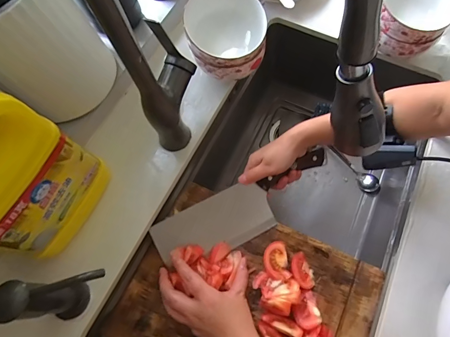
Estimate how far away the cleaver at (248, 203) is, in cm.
51.1
